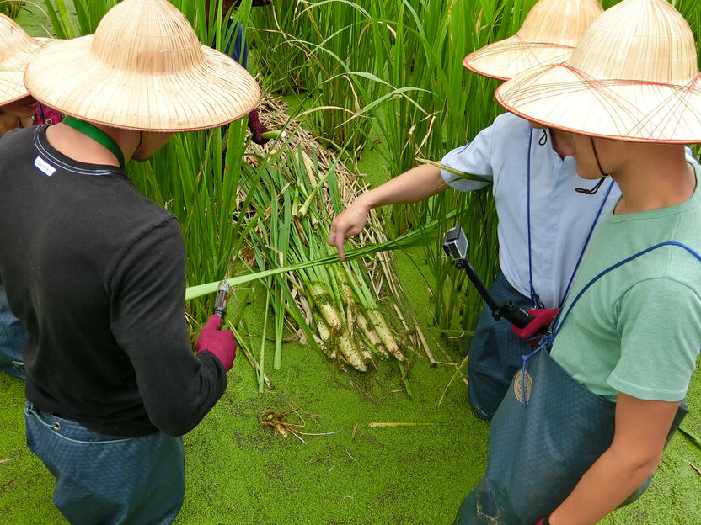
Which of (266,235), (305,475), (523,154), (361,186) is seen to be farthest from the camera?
(361,186)

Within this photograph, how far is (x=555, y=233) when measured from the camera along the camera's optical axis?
4.45 feet

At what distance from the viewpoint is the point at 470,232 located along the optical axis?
1.78 meters

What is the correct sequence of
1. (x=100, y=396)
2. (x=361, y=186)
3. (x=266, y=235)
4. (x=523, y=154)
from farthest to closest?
1. (x=361, y=186)
2. (x=266, y=235)
3. (x=523, y=154)
4. (x=100, y=396)

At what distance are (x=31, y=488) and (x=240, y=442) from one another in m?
0.53

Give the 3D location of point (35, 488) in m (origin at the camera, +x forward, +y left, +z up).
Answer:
(1.56, 0.79, -0.57)

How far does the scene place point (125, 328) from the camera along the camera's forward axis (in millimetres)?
908

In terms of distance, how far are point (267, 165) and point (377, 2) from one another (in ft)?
2.22

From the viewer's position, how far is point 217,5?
159 centimetres

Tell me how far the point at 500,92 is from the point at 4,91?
3.63 feet

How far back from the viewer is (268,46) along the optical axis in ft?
9.80

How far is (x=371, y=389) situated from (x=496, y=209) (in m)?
0.72

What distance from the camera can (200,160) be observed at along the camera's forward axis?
64.1 inches

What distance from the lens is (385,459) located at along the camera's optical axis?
5.65 ft

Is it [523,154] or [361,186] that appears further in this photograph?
[361,186]

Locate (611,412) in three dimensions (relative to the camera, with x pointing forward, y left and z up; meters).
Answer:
(1.07, -0.43, -0.25)

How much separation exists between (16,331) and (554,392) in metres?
1.40

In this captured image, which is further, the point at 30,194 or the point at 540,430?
the point at 540,430

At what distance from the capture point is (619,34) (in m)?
0.92

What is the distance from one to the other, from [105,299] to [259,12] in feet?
7.67

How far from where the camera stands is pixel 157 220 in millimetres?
893

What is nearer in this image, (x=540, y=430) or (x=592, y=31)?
(x=592, y=31)

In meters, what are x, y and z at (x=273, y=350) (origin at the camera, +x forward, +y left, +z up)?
(2.00, 0.25, -0.28)
